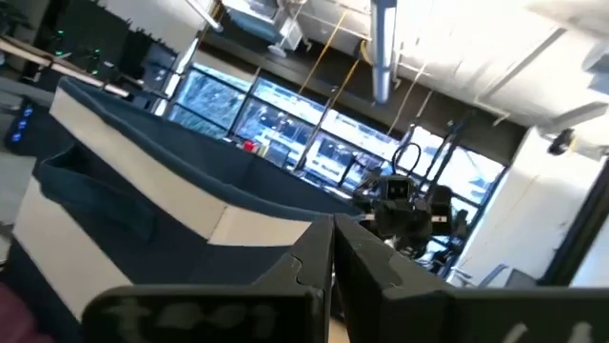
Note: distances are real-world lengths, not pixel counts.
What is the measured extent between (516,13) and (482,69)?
1001mm

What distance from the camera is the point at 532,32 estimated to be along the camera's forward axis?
277.9 centimetres

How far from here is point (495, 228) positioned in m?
4.206

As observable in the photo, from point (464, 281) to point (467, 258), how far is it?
0.421 metres

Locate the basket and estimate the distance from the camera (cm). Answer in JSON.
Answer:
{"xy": [144, 191], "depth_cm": 24.0}

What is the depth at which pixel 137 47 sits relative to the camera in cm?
409.1

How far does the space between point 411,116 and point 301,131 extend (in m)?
1.690

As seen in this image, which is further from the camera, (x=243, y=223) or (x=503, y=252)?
(x=503, y=252)

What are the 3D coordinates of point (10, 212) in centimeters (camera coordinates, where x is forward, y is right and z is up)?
(195.2, -189.4, -24.7)

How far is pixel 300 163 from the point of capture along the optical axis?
4.798m

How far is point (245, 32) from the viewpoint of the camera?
500.8cm

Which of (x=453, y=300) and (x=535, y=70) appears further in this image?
(x=535, y=70)

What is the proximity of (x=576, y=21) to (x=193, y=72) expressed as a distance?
480.8 centimetres

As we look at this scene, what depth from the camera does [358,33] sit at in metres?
4.231

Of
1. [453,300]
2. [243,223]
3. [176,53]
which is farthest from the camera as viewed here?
[176,53]

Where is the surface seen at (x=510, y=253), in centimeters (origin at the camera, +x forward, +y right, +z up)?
(415.4, 277.1, -108.2)

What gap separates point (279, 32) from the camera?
4.380 m

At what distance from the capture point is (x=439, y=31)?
333.0cm
